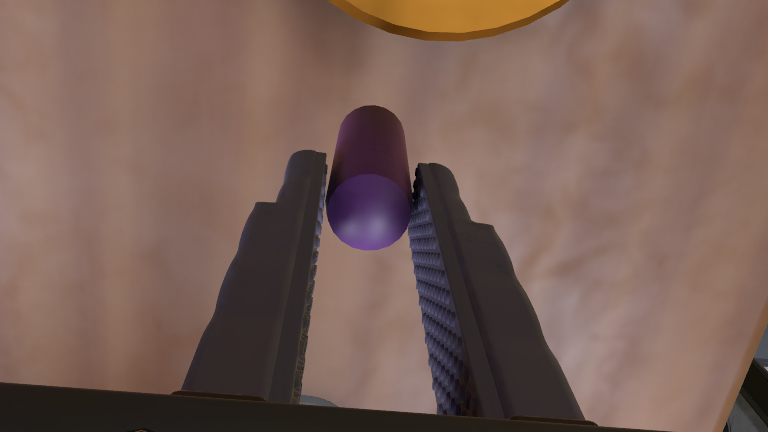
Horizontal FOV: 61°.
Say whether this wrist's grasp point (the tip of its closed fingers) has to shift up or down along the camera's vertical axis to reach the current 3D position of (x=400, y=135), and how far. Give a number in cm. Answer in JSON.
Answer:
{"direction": "up", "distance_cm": 2.1}

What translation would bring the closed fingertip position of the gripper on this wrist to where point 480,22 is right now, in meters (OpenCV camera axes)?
(0.036, -0.055, 0.002)

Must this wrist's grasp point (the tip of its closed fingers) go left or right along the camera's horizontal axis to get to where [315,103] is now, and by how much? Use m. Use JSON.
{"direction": "left", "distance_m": 0.026}

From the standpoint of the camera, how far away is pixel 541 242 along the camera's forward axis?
0.323 m

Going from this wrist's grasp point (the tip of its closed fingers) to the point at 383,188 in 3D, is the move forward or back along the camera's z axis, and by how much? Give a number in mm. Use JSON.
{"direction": "back", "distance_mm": 28}

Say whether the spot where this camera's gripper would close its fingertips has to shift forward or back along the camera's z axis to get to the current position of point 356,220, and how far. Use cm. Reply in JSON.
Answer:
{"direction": "back", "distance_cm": 2.6}

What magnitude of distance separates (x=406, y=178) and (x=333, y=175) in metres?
0.022

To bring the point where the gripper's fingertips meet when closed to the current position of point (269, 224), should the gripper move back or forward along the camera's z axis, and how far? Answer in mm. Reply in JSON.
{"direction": "back", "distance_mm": 61}

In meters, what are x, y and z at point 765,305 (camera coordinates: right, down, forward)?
(0.202, 0.047, 0.343)

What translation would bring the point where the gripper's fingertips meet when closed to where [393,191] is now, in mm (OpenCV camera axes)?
(8, 1, -27)

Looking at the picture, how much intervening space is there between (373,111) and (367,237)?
0.071m

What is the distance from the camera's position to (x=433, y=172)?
195 mm

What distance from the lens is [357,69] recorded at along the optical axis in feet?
0.936

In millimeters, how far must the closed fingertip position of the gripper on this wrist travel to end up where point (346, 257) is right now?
119

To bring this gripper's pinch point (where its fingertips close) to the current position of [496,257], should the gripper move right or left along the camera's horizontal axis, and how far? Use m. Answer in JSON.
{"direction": "right", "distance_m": 0.030}

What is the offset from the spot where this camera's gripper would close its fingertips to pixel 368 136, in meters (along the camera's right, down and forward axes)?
(0.000, -0.018, 0.002)

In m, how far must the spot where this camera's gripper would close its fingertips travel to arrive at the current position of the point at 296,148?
0.100

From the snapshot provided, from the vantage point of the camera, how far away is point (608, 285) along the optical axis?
0.334 meters

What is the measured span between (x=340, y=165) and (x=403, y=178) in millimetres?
20

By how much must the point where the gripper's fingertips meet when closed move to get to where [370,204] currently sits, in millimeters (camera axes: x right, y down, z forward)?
(1, 5, -28)
